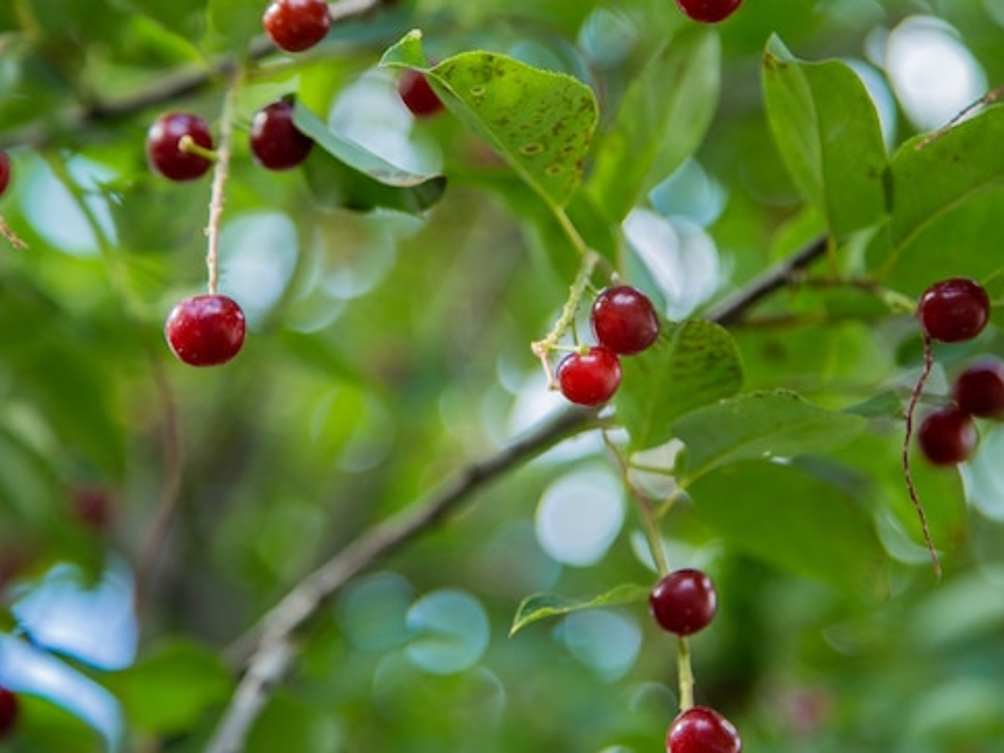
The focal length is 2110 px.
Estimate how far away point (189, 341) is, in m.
0.23
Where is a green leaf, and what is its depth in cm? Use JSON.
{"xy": [986, 162], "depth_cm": 24.7}
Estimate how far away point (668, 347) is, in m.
0.24
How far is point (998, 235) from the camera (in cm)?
27.4
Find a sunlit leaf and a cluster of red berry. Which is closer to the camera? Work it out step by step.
Sunlit leaf: at (571, 604), depth ≈ 23.1 cm
Cluster of red berry: at (973, 382), depth ≈ 27.2 cm
Depths: 23.1 < 27.2
Answer: sunlit leaf
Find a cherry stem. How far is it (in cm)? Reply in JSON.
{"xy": [907, 453], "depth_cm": 22.8}
